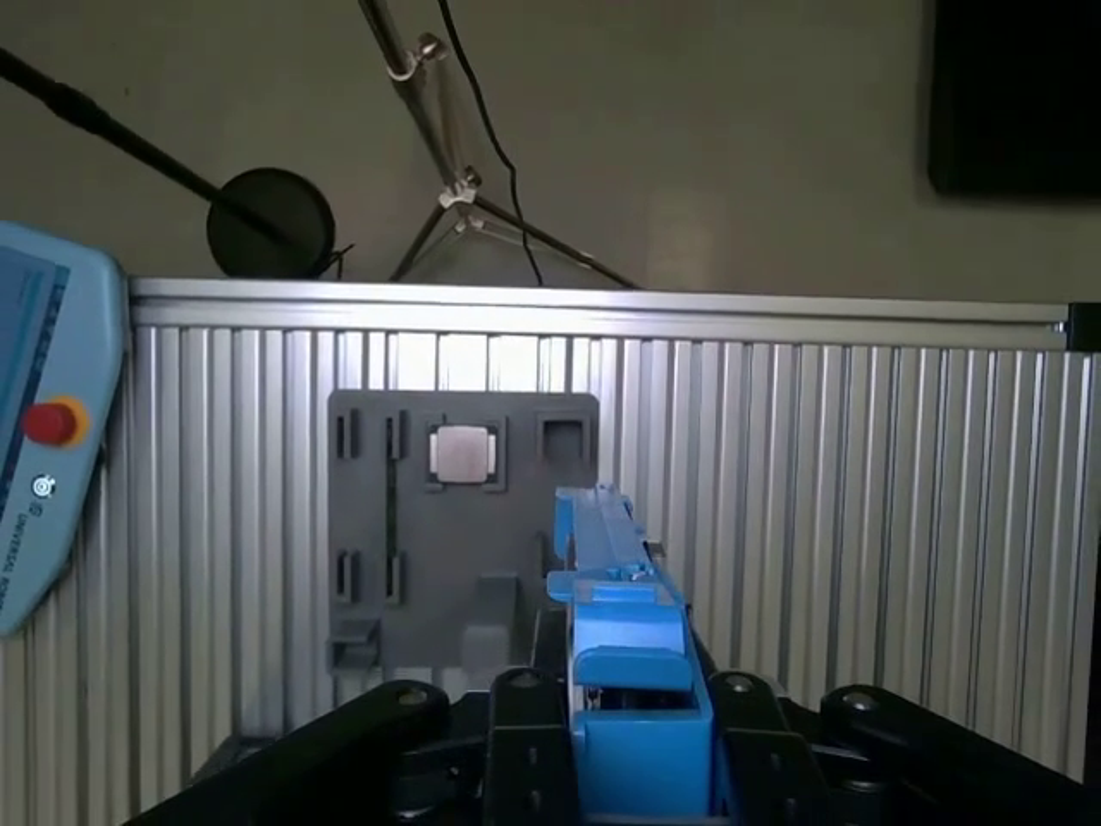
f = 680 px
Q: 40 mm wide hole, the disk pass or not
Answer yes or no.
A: No.
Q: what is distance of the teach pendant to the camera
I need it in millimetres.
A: 481 mm.
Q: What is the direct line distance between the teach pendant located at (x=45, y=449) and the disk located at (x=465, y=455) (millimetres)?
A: 298 mm.
